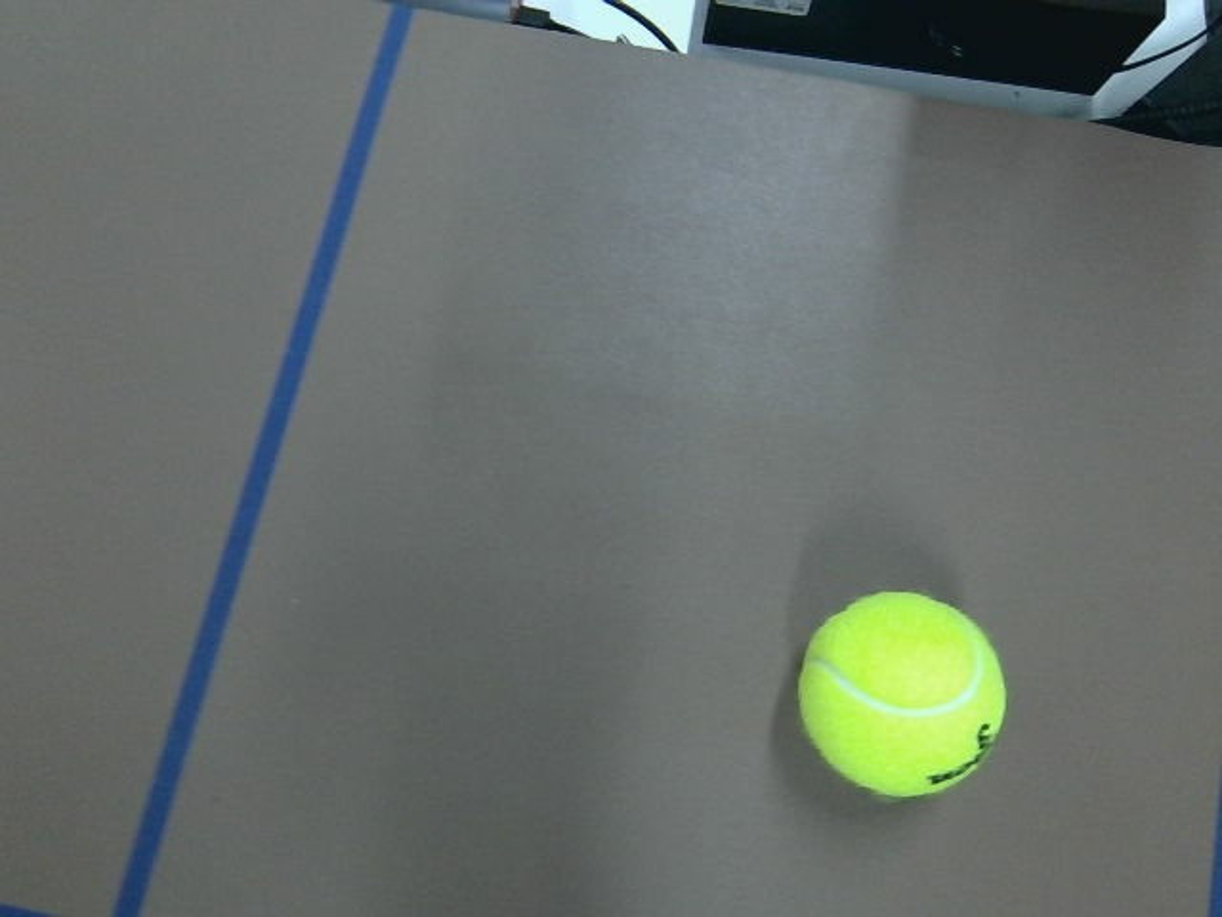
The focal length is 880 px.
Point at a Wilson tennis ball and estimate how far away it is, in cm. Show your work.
Location: (902, 686)
Edge pixels: (857, 781), (946, 604)
Apparent size = √((946 - 857)² + (781 - 604)²) = 198 px
Actual size ≈ 6.7 cm
Distance = focal length × actual size / apparent size = 880 × 6.7 / 198 = 29.8 cm
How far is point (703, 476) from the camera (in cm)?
36.2
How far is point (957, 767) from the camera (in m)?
0.29
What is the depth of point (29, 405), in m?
0.37
